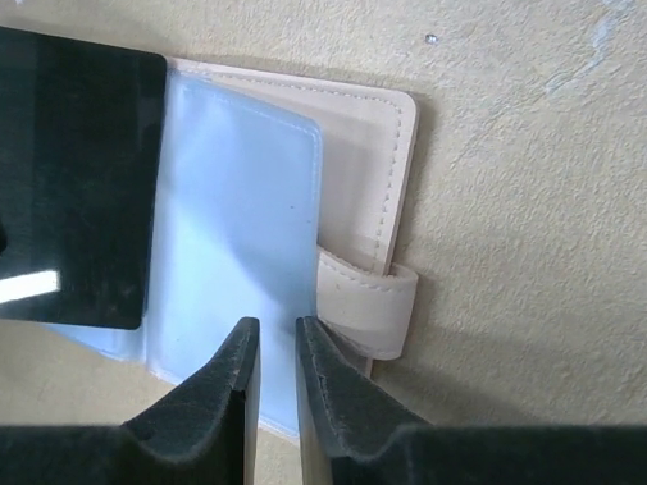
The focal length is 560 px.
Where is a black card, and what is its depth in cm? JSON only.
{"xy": [63, 95], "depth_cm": 15.8}
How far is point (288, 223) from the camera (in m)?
0.148
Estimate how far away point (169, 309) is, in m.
0.179
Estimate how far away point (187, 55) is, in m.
0.160
